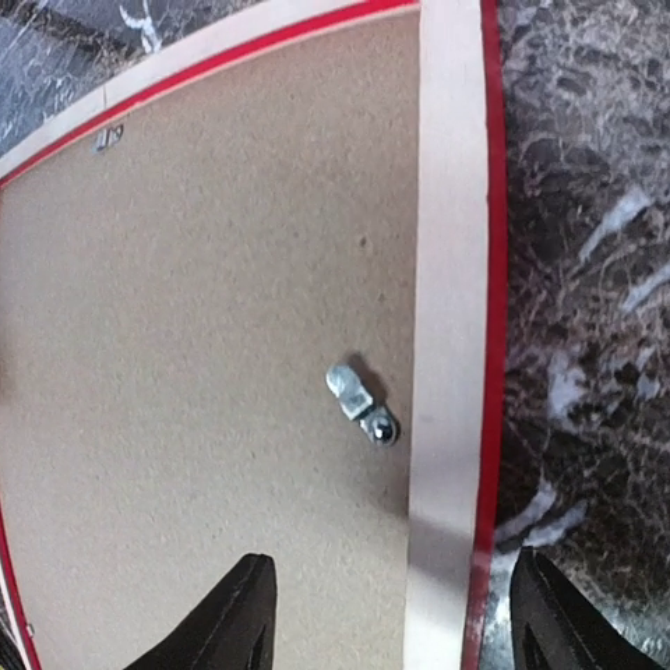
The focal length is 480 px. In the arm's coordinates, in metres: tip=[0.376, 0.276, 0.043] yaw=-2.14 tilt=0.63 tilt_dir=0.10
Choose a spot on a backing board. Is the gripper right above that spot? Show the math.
Backing board: pixel (196, 349)
Where the gripper would land: (413, 559)
Gap right in the image ≈ -0.075 m
Gap up in the image ≈ 0.049 m
Image right, in the arm's axes = (cos(yaw), sin(yaw)) = (cos(-2.14), sin(-2.14)) = (-0.539, -0.842)
Image up, in the arm's axes = (-sin(yaw), cos(yaw)) = (0.842, -0.539)
Move = gap right × image right + gap up × image up = -0.075 × (-0.539, -0.842) + 0.049 × (0.842, -0.539) = (0.082, 0.037) m
Target = tip + move = (0.376, 0.276) + (0.082, 0.037) = (0.458, 0.313) m
Length of the move = √(0.082² + 0.037²) = 0.090 m
Lined up (within 0.02 m)? 0.090 ≥ 0.02, so no
